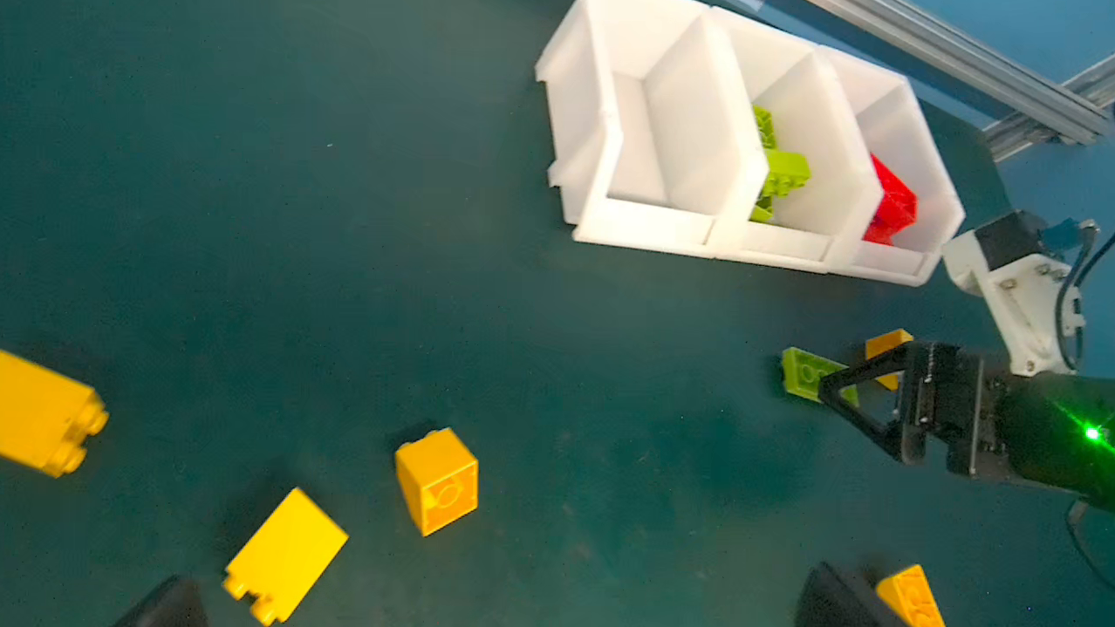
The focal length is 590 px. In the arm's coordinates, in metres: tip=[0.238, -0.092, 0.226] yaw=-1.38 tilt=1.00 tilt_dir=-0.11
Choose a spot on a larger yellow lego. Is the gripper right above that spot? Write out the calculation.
Larger yellow lego: at (27, 413)
Going straight down, the gripper lands at: (314, 551)
Error right in the image ≈ -0.114 m
Error up in the image ≈ 0.044 m
Image right, in the arm's axes = (cos(yaw), sin(yaw)) = (cos(-1.38), sin(-1.38)) = (0.190, -0.982)
Image up, in the arm's axes = (-sin(yaw), cos(yaw)) = (0.982, 0.190)
Move = error right · image right + error up · image up = -0.114 · (0.190, -0.982) + 0.044 · (0.982, 0.190) = (0.022, 0.120) m
Target = tip + move = (0.238, -0.092) + (0.022, 0.120) = (0.260, 0.028) m
Length of the move = √(0.022² + 0.120²) = 0.122 m
Lined up (within 0.02 m)? 0.122 ≥ 0.02, so no
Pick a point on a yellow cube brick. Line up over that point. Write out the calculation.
Yellow cube brick: at (434, 460)
Going straight down, the gripper lands at: (314, 551)
Error right in the image ≈ 0.054 m
Error up in the image ≈ 0.036 m
Image right, in the arm's axes = (cos(yaw), sin(yaw)) = (cos(-1.38), sin(-1.38)) = (0.190, -0.982)
Image up, in the arm's axes = (-sin(yaw), cos(yaw)) = (0.982, 0.190)
Move = error right · image right + error up · image up = 0.054 · (0.190, -0.982) + 0.036 · (0.982, 0.190) = (0.046, -0.046) m
Target = tip + move = (0.238, -0.092) + (0.046, -0.046) = (0.284, -0.138) m
Length of the move = √(0.046² + (-0.046)²) = 0.065 m
Lined up before moving (within 0.02 m)? 0.065 ≥ 0.02, so no
